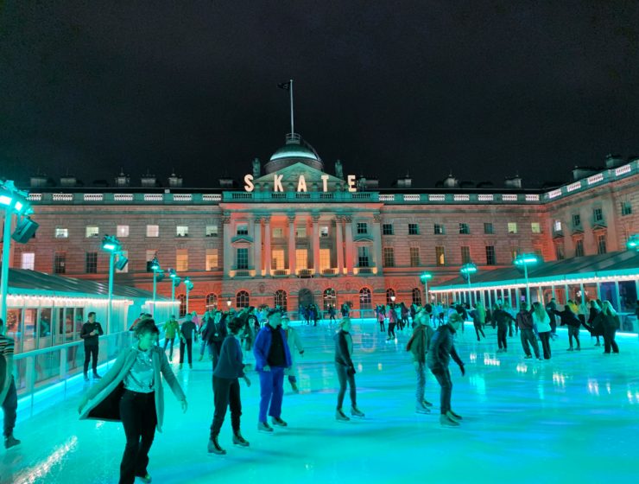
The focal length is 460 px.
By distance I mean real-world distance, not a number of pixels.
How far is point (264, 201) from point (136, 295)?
26670mm

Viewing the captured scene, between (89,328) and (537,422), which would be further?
(89,328)

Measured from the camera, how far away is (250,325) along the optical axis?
18.5 meters

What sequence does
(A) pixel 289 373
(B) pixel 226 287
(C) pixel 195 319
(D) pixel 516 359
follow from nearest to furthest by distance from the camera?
(A) pixel 289 373
(D) pixel 516 359
(C) pixel 195 319
(B) pixel 226 287

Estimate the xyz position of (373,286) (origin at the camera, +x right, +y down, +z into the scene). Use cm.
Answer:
(666, 549, 5666)

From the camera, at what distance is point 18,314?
52.9 feet

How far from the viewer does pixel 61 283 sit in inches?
817

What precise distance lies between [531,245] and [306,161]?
33581 mm

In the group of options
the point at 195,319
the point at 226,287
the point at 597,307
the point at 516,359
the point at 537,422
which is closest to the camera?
the point at 537,422

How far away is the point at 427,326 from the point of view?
28.9 ft

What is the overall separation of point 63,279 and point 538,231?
57.4 m

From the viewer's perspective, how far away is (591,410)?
8.48 m

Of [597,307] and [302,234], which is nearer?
[597,307]

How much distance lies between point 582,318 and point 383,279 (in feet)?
119

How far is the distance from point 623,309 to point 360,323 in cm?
2259

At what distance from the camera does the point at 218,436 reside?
7.34m

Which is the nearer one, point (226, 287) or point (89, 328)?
point (89, 328)

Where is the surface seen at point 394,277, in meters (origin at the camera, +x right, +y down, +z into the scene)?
(9.56, 4.47, 58.75)

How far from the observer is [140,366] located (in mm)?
4984

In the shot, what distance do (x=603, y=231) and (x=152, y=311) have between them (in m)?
45.6

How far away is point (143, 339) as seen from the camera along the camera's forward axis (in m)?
5.04

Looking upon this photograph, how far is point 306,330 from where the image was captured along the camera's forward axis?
119ft

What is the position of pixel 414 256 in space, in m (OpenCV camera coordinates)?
(12.51, 1.87, 60.19)
